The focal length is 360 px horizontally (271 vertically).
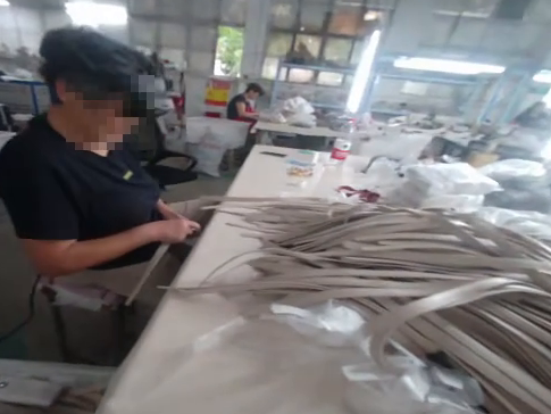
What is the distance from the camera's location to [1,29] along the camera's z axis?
24.926 feet

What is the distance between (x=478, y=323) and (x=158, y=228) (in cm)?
68.9

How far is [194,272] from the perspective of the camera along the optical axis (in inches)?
26.87

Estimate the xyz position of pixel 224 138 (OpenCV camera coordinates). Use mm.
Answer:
(-630, -1076, 4391)

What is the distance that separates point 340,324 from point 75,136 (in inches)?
28.62

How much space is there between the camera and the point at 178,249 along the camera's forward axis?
1.093 meters

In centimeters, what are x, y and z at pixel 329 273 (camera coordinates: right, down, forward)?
(9.1, 15.6, 61.4)

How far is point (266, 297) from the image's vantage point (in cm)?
59.6

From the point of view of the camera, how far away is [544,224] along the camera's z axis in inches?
47.70

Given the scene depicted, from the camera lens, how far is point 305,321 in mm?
498

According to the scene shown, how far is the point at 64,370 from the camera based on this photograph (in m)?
0.805

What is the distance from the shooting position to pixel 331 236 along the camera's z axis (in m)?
0.748

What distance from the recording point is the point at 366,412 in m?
0.408

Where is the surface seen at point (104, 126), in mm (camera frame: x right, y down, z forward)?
(-422, -259, 881)
